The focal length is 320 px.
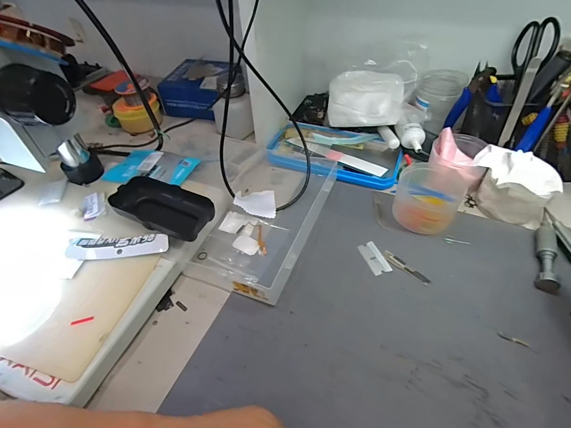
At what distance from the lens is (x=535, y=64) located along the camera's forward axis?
0.327 m

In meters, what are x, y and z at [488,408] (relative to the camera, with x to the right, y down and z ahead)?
(0.148, 0.141, 0.237)

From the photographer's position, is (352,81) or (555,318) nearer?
(555,318)

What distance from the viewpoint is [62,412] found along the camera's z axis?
209 mm

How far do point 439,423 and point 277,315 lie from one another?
14.3 centimetres

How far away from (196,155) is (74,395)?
0.343m

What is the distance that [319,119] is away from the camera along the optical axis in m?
0.514

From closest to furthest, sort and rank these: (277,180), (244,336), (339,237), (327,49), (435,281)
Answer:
(244,336) → (435,281) → (339,237) → (277,180) → (327,49)

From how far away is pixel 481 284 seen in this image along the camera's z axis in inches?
12.05

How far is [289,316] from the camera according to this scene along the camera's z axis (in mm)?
293

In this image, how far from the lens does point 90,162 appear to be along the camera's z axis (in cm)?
40.0

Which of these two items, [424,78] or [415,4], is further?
[415,4]

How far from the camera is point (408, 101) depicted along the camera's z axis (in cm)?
46.2

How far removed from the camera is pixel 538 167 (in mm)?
352

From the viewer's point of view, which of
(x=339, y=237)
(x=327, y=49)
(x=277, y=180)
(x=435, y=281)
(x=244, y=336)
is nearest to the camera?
(x=244, y=336)

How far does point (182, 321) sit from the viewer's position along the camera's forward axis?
297 mm

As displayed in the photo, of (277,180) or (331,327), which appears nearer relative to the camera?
(331,327)

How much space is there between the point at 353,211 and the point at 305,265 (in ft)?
0.317

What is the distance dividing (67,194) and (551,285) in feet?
1.710

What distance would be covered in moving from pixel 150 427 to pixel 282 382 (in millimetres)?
99

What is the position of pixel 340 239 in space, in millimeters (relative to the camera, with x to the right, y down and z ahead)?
(58, 27, 348)

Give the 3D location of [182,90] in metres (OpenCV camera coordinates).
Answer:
(-0.166, -0.200, 0.520)

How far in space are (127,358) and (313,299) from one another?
0.170 m
